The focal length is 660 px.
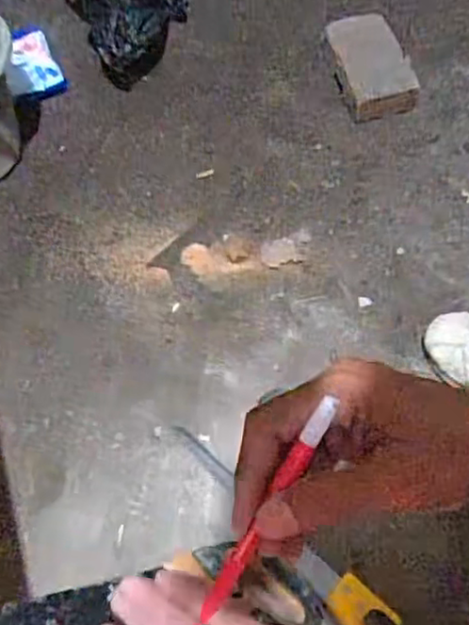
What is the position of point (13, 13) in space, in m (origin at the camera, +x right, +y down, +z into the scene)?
(-0.381, -0.510, 1.167)

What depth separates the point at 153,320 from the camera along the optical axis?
83.9cm

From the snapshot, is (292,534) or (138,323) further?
(138,323)

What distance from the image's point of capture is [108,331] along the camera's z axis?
0.83 meters

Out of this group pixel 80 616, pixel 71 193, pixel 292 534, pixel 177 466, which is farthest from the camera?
pixel 71 193

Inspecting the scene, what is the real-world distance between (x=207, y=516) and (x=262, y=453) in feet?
1.44

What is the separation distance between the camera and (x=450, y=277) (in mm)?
868

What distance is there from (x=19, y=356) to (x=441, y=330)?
51.0 cm

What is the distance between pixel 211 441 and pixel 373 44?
68.2cm

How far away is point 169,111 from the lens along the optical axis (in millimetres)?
1033

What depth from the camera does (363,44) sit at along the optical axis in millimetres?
1045

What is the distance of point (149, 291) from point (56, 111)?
0.35 m

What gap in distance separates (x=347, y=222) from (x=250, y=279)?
16.6cm

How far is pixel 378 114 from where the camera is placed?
101.0 centimetres

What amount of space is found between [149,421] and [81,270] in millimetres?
243

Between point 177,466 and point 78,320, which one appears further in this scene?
point 78,320

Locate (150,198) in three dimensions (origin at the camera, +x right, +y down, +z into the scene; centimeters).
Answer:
(-12.1, -16.0, 95.6)

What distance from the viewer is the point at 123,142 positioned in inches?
39.52

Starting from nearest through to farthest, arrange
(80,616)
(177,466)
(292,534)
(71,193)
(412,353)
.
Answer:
(292,534) → (80,616) → (177,466) → (412,353) → (71,193)

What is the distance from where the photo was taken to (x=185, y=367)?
2.633ft

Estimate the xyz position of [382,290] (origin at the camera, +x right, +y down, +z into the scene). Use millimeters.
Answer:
(193, -25, 861)

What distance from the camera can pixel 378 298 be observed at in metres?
0.86
